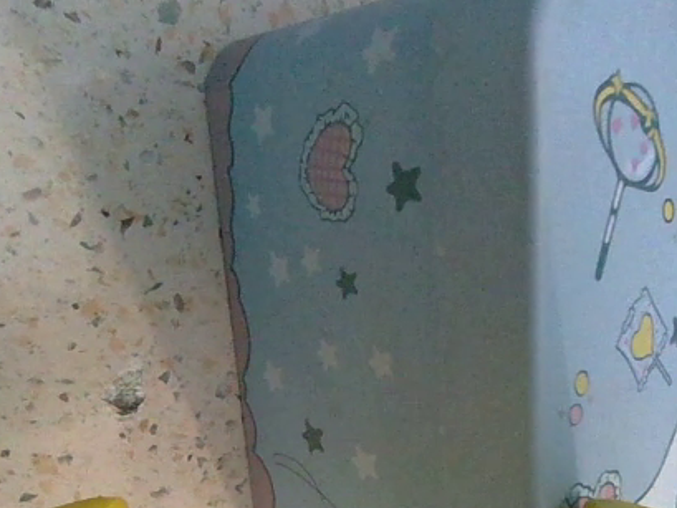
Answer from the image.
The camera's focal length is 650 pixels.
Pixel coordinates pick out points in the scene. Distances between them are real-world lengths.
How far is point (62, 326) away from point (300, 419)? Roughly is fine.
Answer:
~5 centimetres
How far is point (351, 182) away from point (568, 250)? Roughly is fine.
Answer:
~3 centimetres
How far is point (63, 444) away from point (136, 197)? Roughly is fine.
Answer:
~5 centimetres
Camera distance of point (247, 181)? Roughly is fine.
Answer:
~12 centimetres
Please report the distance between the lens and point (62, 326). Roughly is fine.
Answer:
~11 centimetres
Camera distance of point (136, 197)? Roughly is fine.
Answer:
~12 centimetres
